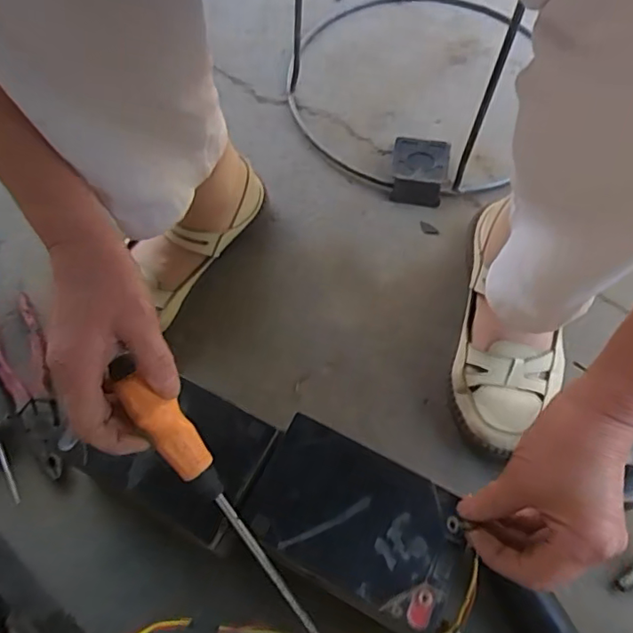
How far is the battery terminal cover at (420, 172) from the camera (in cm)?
63.3
